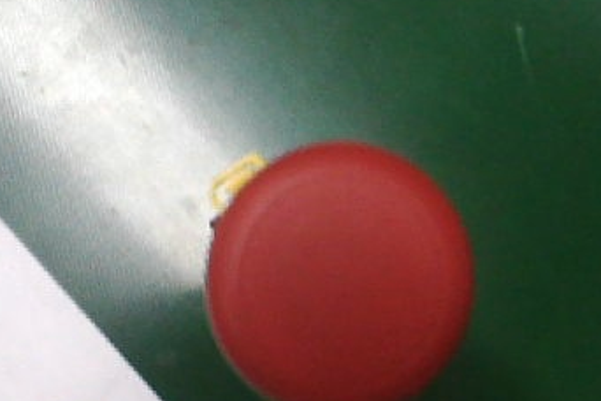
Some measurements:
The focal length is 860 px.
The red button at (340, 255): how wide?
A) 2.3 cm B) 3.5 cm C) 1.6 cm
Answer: B) 3.5 cm
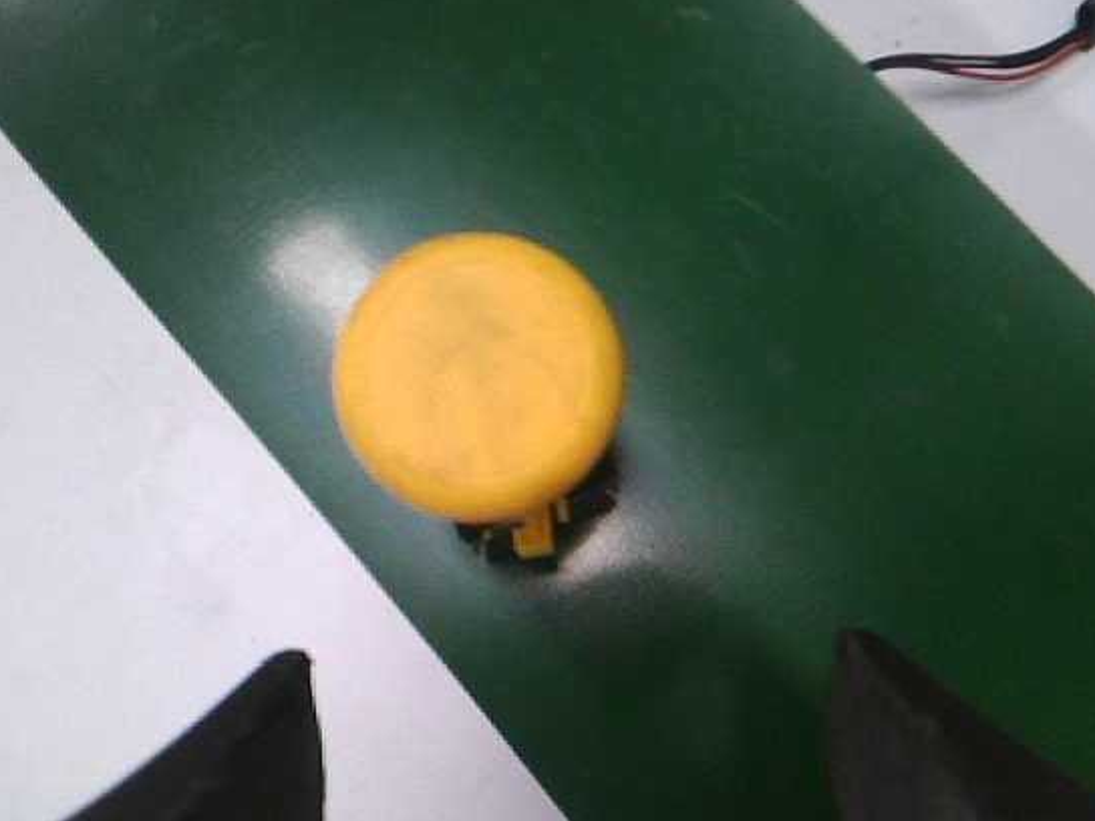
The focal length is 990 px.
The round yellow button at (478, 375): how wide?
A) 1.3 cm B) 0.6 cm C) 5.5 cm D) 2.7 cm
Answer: D) 2.7 cm
